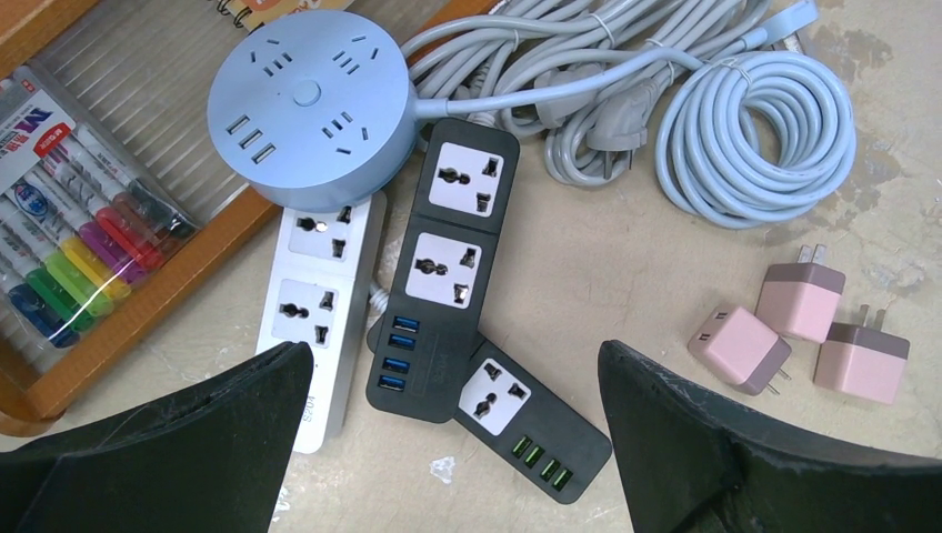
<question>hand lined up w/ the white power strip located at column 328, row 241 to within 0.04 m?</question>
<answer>no</answer>
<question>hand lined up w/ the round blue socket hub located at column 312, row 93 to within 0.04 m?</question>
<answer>no</answer>
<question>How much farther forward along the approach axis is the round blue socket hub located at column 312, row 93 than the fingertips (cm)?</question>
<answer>about 15.0 cm</answer>
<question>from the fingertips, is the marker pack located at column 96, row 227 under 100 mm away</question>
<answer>no</answer>
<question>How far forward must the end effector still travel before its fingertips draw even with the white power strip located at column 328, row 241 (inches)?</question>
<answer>about 4.4 in</answer>
